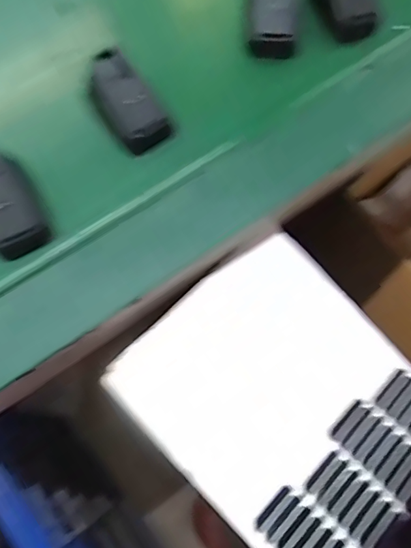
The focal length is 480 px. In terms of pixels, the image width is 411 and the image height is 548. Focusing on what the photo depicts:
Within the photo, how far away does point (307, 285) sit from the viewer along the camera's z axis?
0.367m

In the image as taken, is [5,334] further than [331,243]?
No

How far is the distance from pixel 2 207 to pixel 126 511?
46.0cm

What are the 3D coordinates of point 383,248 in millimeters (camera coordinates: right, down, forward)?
(246, -35, 659)

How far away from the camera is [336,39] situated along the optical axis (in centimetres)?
38.1

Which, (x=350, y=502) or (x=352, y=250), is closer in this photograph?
(x=350, y=502)

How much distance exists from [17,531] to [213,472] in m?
0.153

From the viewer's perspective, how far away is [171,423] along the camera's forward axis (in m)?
0.325

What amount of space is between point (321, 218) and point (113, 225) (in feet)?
1.291

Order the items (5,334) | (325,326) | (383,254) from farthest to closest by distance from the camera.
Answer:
(383,254) → (325,326) → (5,334)

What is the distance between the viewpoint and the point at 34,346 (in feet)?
1.047

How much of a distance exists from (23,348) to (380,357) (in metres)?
0.252

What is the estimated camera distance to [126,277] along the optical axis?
34.4 cm

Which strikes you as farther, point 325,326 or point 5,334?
point 325,326

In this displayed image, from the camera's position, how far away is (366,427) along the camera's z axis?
33.6cm

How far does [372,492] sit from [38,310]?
0.253 m

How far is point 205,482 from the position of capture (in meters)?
0.318

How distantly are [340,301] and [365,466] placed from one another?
11.7 centimetres

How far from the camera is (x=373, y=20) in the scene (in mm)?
379

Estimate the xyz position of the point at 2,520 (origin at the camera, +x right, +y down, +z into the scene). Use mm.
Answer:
(-145, 176, 350)

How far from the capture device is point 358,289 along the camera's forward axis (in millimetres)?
678

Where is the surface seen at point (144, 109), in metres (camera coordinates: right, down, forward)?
(-0.043, -0.115, 0.339)

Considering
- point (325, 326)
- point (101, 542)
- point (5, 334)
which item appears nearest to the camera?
point (5, 334)
